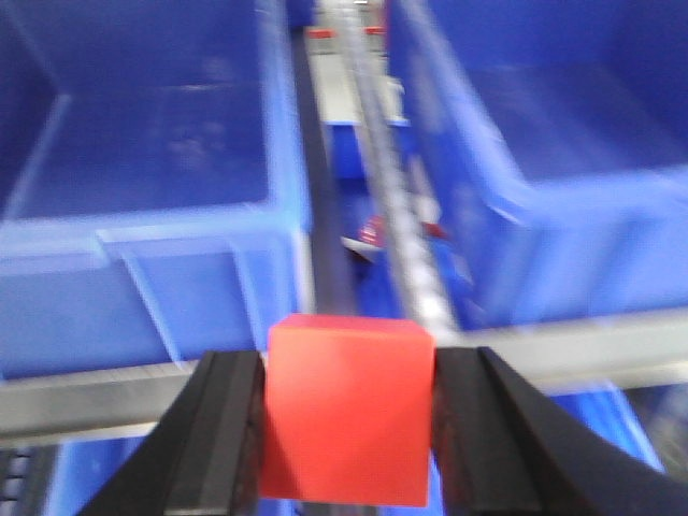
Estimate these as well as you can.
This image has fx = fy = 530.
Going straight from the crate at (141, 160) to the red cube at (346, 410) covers 23.3 inches.
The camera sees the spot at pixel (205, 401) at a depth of 3.8 inches.
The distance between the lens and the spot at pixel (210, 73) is 28.0 inches.
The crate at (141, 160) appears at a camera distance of 24.9 inches.
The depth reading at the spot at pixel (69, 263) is 13.1 inches.
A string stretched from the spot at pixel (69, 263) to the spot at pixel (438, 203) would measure 13.8 inches.
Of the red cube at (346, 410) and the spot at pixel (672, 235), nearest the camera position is the red cube at (346, 410).
